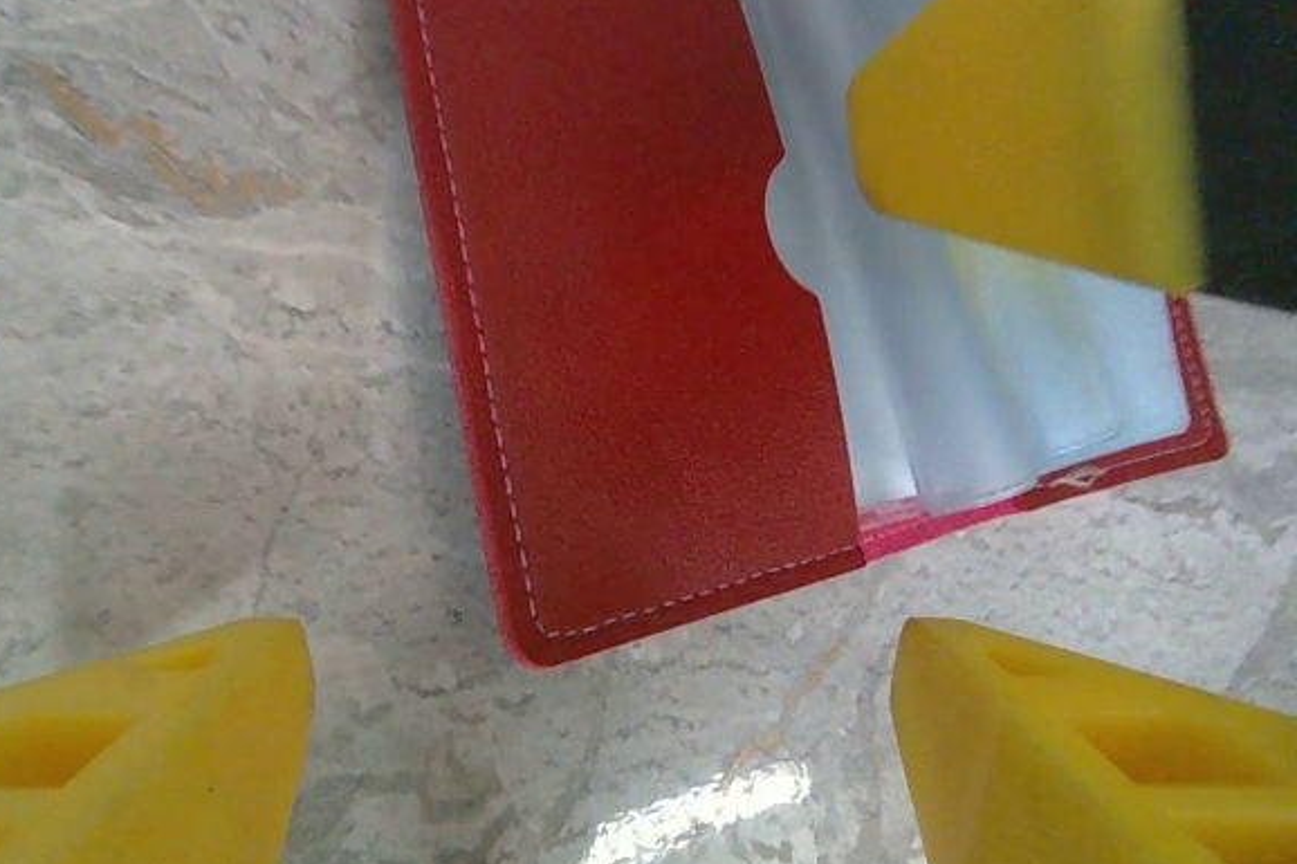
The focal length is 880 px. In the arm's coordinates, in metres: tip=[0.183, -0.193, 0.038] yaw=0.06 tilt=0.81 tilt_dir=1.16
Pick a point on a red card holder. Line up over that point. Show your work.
Red card holder: pixel (651, 414)
Spot straight below the gripper: (554, 658)
Offset right in the picture ~ 0.014 m
Offset up in the picture ~ 0.030 m
Picture right, in the arm's axes = (cos(yaw), sin(yaw)) = (cos(0.06), sin(0.06)) = (0.998, 0.060)
Picture up, in the arm's axes = (-sin(yaw), cos(yaw)) = (-0.060, 0.998)
Move = offset right * picture right + offset up * picture up = 0.014 * (0.998, 0.060) + 0.030 * (-0.060, 0.998) = (0.012, 0.031) m
Target = tip + move = (0.183, -0.193) + (0.012, 0.031) = (0.195, -0.162) m
Length of the move = sqrt(0.012**2 + 0.031**2) = 0.033 m
Lined up already (within 0.02 m)? 0.033 >= 0.02, so no
